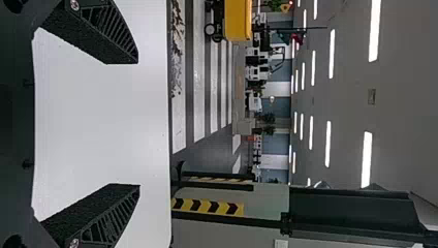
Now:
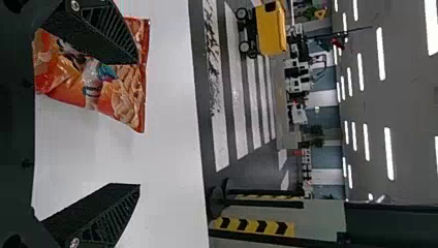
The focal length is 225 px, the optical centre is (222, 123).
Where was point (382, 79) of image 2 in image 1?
[330, 77]
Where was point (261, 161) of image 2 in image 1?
[217, 145]
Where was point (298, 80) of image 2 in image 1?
[257, 68]
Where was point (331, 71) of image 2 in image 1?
[287, 64]
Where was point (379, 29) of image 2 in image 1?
[333, 31]
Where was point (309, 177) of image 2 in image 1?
[258, 161]
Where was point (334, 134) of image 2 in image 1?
[284, 123]
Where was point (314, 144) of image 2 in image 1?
[266, 131]
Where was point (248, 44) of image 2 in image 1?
[214, 27]
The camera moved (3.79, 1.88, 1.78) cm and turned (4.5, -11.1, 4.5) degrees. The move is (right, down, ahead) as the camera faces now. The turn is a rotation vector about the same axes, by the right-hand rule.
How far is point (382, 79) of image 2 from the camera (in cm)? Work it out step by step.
In image 1: (330, 77)
Lens distortion: small
Corrected for the turn = (330, 77) rotated by (-4.5, 11.1, -4.5) degrees = (384, 80)
Disparity in x = 384 − 382 = 2 px, too small to triangulate
Depth by eye ≈ 530.5 cm
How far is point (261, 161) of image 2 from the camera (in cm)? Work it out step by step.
In image 1: (217, 145)
Lens distortion: small
Corrected for the turn = (217, 145) rotated by (-4.5, 11.1, -4.5) degrees = (264, 162)
Disparity in x = 264 − 261 = 3 px, too small to triangulate
Depth by eye ≈ 453.0 cm
